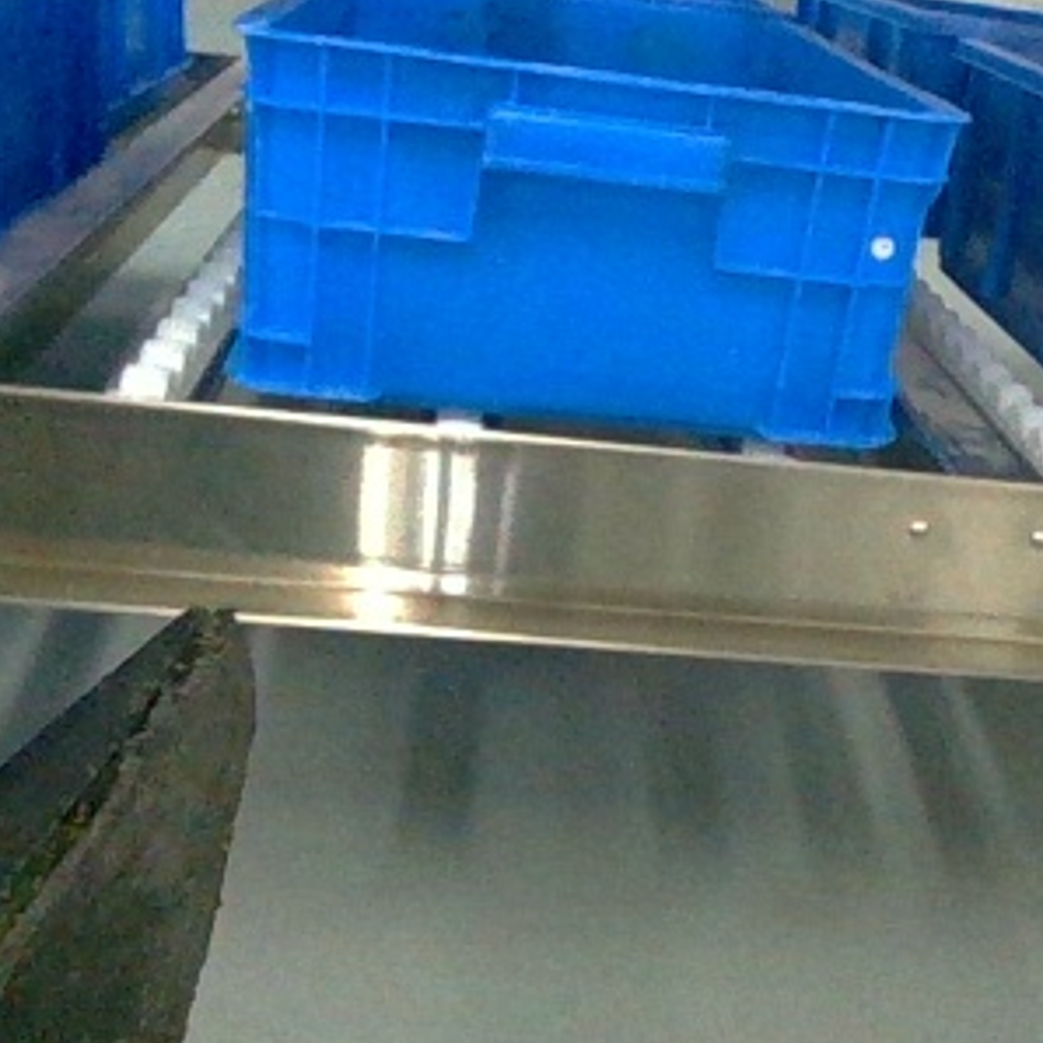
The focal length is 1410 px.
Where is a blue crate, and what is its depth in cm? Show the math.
Location: (547, 201)
Opposite edges: (250, 170), (915, 234)
Size in the image = √((915 − 250)² + (234 − 170)²) = 668 px
Real size ≈ 29.6 cm
Depth = focal length × real size / size in the image = 1410 × 29.6 / 668 = 62.5 cm
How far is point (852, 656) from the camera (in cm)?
60.8
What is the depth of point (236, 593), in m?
0.588
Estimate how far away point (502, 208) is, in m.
0.614
